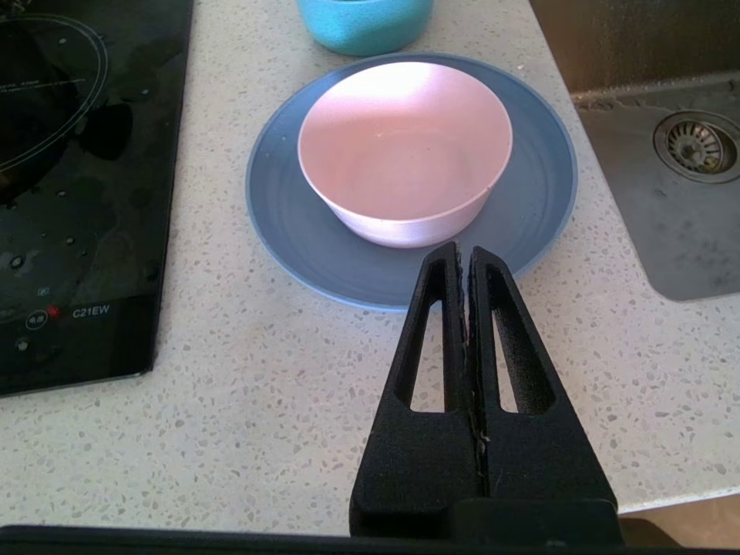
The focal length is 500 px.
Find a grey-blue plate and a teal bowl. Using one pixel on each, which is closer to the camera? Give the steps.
Grey-blue plate: pixel (533, 201), depth ≈ 28.0 cm
Teal bowl: pixel (366, 23), depth ≈ 35.0 cm
Comparison: 28.0 < 35.0
Closer: grey-blue plate
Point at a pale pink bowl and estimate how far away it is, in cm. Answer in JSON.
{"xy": [404, 150], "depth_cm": 29.9}
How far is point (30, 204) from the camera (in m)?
0.318
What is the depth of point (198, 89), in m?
0.365
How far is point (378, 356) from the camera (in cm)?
26.2
